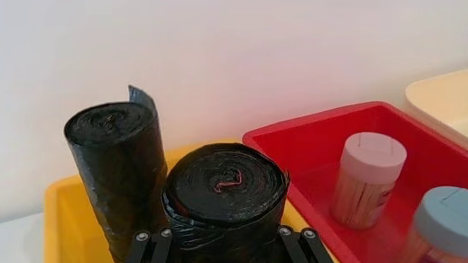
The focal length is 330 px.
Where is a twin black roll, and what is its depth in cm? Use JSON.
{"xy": [114, 162], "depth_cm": 17.5}
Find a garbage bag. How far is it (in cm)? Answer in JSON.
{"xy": [224, 187], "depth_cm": 13.9}
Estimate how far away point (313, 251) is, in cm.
14.6
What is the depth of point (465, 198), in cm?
24.7
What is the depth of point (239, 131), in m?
0.425
